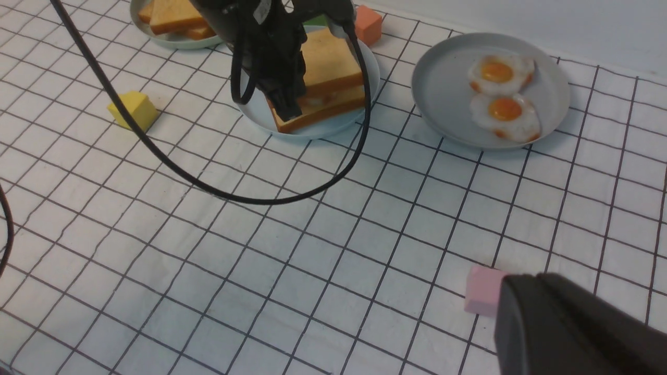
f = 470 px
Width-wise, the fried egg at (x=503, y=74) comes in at 8cm.
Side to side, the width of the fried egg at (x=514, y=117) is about 8cm.
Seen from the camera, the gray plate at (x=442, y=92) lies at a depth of 59cm.
